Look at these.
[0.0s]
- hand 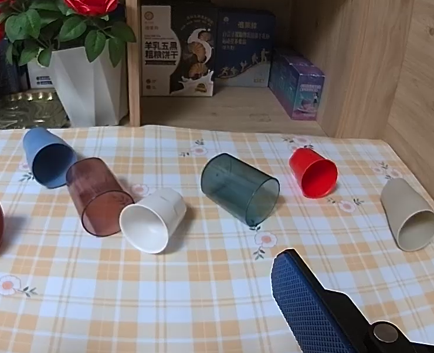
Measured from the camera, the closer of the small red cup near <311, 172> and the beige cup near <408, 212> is the beige cup.
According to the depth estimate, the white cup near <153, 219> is 17.3 inches from the camera.
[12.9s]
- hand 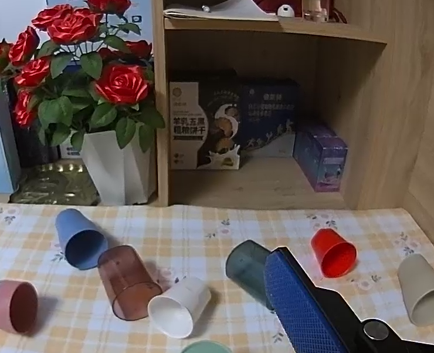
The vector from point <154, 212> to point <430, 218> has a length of 22.4 inches.
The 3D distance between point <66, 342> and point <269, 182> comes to 23.4 inches.
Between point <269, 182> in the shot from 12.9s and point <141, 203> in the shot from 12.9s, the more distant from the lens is point <269, 182> in the shot from 12.9s.
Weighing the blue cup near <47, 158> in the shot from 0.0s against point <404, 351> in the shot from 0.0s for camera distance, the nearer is point <404, 351> in the shot from 0.0s.
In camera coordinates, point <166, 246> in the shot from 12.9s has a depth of 23.9 inches.
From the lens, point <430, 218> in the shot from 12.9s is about 25.8 inches away.
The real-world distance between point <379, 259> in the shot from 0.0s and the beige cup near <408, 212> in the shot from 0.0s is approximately 3.0 inches.
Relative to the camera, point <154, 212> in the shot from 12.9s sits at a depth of 27.0 inches.
